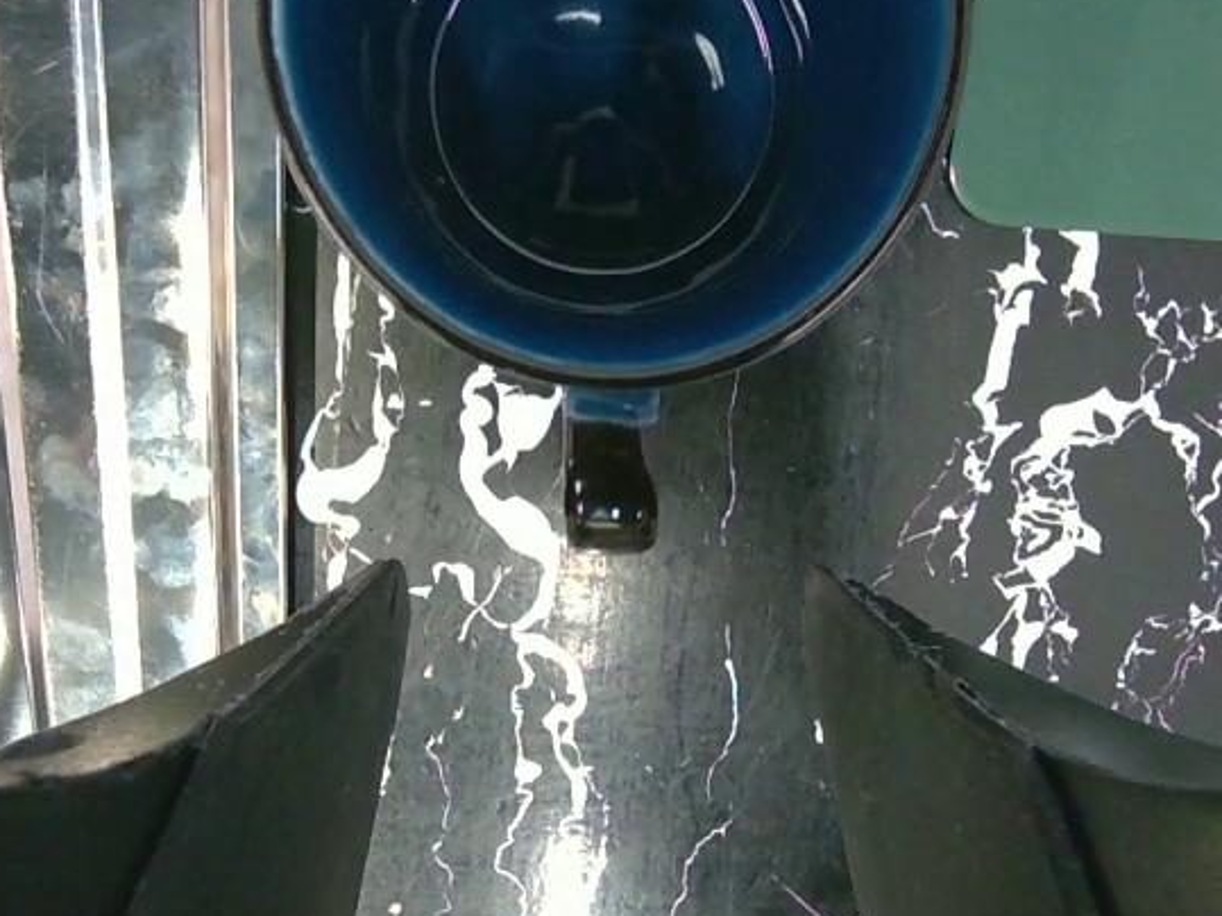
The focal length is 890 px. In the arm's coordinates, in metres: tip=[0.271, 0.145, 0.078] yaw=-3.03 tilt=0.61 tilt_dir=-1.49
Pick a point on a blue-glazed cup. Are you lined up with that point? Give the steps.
Blue-glazed cup: at (617, 143)
Where the gripper would land if lowered straight down: (600, 474)
Error right in the picture ≈ 0.004 m
Error up in the picture ≈ 0.075 m
Picture right, in the arm's axes = (cos(yaw), sin(yaw)) = (cos(-3.03), sin(-3.03)) = (-0.994, -0.111)
Picture up, in the arm's axes = (-sin(yaw), cos(yaw)) = (0.111, -0.994)
Move = error right · picture right + error up · picture up = 0.004 · (-0.994, -0.111) + 0.075 · (0.111, -0.994) = (0.004, -0.075) m
New position = tip + move = (0.271, 0.145) + (0.004, -0.075) = (0.275, 0.070) m
Length of the move = √(0.004² + (-0.075)²) = 0.075 m
Lined up (within 0.02 m)? 0.075 ≥ 0.02, so no
